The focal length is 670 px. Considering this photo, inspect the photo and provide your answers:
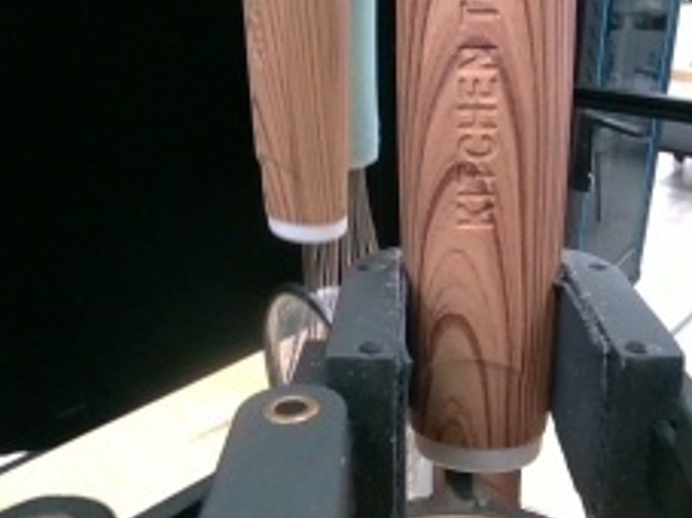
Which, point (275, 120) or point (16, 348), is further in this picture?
point (16, 348)

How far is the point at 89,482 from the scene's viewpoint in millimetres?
512

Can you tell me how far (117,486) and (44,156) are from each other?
793 millimetres

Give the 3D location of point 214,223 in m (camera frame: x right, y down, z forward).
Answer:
(-0.254, -0.069, 1.378)

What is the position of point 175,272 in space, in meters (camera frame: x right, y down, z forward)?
(-0.327, 0.029, 1.356)

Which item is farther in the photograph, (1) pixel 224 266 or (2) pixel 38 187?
(1) pixel 224 266

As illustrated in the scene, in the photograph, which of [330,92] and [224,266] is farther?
[224,266]

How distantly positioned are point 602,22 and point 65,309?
49.73 inches

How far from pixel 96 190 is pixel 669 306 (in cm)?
175.0

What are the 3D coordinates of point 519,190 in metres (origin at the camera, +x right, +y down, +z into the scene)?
(0.024, -0.009, 0.088)

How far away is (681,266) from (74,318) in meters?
2.057

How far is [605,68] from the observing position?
155.8 cm

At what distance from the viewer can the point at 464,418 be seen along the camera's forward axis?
9.5cm

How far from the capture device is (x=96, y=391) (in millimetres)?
1335

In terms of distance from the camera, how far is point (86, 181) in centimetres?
120.8

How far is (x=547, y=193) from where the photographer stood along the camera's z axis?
0.089 meters

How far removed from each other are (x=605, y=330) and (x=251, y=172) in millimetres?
1345

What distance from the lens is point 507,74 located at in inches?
3.34

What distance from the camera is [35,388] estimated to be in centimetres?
126.6

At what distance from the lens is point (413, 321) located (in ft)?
0.318

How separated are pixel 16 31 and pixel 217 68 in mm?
331

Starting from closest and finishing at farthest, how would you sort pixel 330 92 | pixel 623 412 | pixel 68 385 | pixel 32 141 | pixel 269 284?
pixel 623 412 < pixel 330 92 < pixel 32 141 < pixel 68 385 < pixel 269 284

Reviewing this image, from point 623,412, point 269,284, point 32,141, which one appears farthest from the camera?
point 269,284
